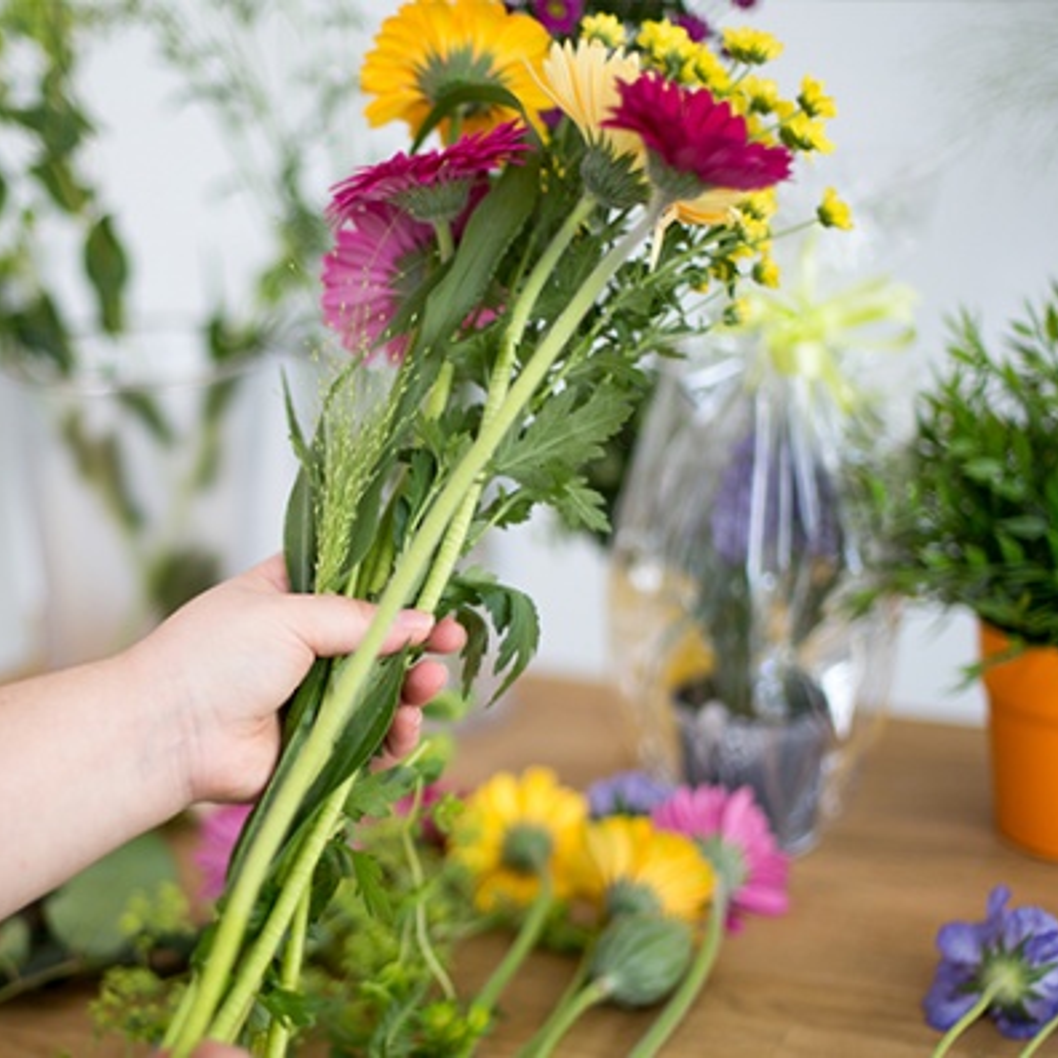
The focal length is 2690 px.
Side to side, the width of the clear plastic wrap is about 0.14 m.
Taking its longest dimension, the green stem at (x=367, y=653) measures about 0.42 m.
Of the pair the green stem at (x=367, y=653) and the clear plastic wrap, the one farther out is the clear plastic wrap.
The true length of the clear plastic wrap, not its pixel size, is 0.29 m.
